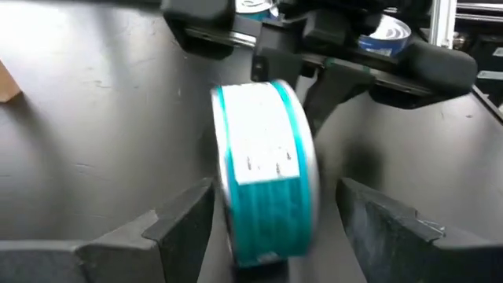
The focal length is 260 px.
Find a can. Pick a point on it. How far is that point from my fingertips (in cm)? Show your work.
Where the fingertips would meet: at (277, 188), depth: about 11.0 cm
Can: at (268, 165), depth: about 9.7 cm
Forward = object depth - fingertip depth = 9.7 - 11.0 = -1.3 cm
Right of the fingertips: about -0.5 cm
Down from the fingertips: about -1.1 cm
Straight-line distance = sqrt(forward^2 + right^2 + down^2) = sqrt((-1.3)^2 + (-0.5)^2 + (-1.1)^2) = 1.8 cm
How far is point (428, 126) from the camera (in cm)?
22.8
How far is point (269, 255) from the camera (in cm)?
10.5
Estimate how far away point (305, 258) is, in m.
0.142
